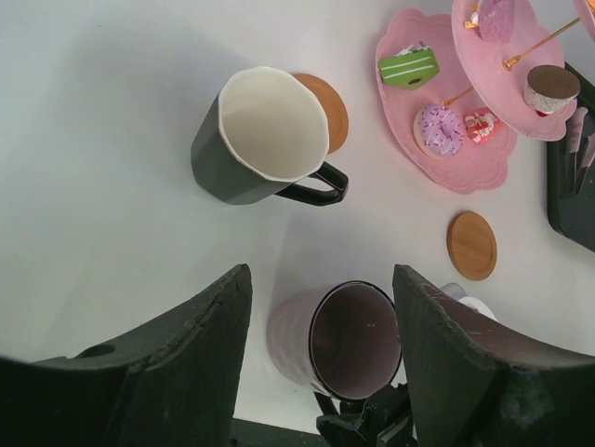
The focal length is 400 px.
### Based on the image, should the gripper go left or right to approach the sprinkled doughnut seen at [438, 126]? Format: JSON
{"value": "right"}

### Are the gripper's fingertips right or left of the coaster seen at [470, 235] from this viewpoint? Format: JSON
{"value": "left"}

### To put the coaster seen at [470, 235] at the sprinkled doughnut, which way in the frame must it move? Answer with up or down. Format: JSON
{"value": "up"}

